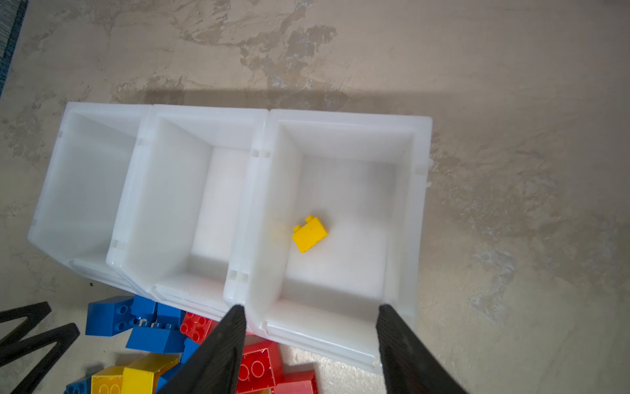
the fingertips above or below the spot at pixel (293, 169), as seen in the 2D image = below
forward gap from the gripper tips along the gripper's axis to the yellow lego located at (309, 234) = 4.6 inches
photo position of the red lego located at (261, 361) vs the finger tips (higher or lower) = lower
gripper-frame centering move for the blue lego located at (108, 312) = left: 8.8 inches / down: 5.3 inches
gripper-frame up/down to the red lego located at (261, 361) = down: 5.6 inches
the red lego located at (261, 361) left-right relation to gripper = left
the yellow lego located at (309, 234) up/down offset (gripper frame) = down: 1.7 inches
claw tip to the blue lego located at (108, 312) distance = 11.1 inches
